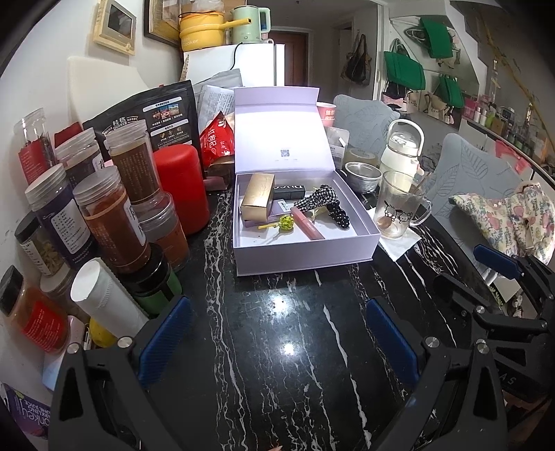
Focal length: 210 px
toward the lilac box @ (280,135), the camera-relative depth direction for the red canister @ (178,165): farther
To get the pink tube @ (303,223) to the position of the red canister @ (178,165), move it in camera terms 7.9 inches left, 3.4 inches up and 3.2 inches back.
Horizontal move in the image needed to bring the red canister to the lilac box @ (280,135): right.
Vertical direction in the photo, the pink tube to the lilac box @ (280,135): up.
